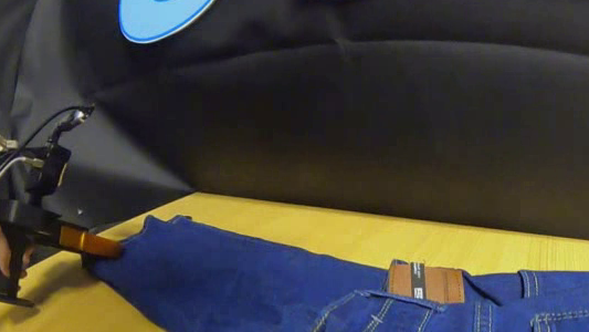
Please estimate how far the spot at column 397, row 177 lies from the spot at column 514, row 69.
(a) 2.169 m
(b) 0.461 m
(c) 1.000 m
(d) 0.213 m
d
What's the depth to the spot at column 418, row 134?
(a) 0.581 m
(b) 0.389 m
b
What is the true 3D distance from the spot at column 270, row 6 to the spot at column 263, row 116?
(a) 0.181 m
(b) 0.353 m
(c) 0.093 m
a
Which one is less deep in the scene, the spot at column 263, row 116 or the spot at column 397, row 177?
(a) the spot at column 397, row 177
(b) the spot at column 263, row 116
a
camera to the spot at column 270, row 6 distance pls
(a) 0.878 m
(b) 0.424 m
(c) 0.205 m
b
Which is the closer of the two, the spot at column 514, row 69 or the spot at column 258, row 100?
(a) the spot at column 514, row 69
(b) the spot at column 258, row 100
a
